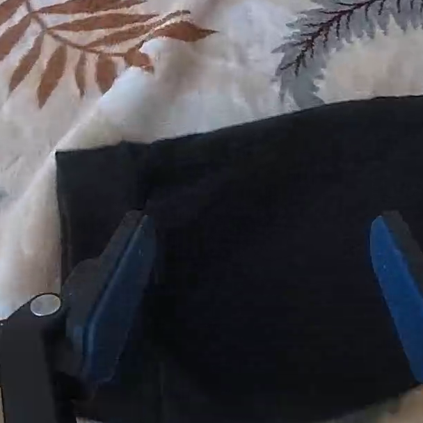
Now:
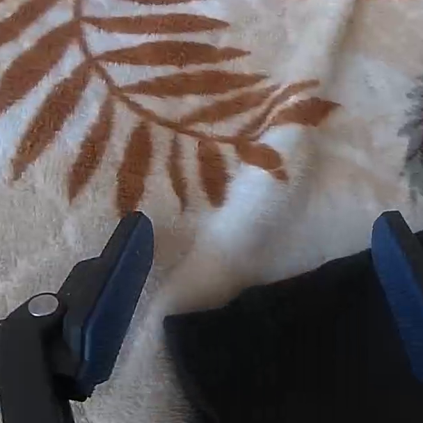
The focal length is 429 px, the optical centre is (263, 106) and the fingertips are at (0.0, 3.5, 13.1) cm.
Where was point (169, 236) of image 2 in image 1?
[68, 110]
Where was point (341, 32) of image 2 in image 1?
out of view
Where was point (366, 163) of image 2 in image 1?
[238, 71]
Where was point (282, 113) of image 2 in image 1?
[156, 31]
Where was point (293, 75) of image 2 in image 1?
[172, 9]
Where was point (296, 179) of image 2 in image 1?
[161, 71]
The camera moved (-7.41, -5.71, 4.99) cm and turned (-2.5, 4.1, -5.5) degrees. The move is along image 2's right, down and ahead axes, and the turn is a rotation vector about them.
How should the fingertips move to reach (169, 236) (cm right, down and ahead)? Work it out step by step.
Same point in image 1: (68, 110)
Lens distortion: significant, but it mostly cancels in the depth
Corrected for the turn = (68, 110) rotated by (2.5, -4.1, 5.5) degrees = (31, 70)
Disparity in y = 70 - 236 = -166 px
Pixels from centre = 70 - 106 = -36 px
Depth = (focal length * move down - pixels from centre * move ahead) / disparity = (429 * (-5.71) - (-36) * 4.99) / (-166) = (-2449.59 - (-179.64)) / (-166) = -2269.95 / (-166) = 13.7 cm
Right of the camera: about -3.1 cm
Down from the camera: about 4.4 cm
Offset = (right, down, depth) - fingertips = (-3.1, 4.4, 13.7) - (0.0, 3.5, 13.1) = (-3.1, 0.9, 0.6) cm
Is that point where the fingertips would close? maybe
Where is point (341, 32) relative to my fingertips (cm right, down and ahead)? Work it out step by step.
Same point in image 1: out of view, so can't triangulate
Depth: about 20.3 cm
Right of the camera = (x - centre x) * depth / focal length = (341 - 263) * 20.3 / 429 = 3.7 cm
Down from the camera = (y - centre y) * depth / focal length = (32 - 106) * 20.3 / 429 = -3.5 cm
Offset = (right, down, depth) - fingertips = (3.7, -3.5, 20.3) - (0.0, 3.5, 13.1) = (3.7, -7.0, 7.2) cm
Is that point where the fingertips would close? no
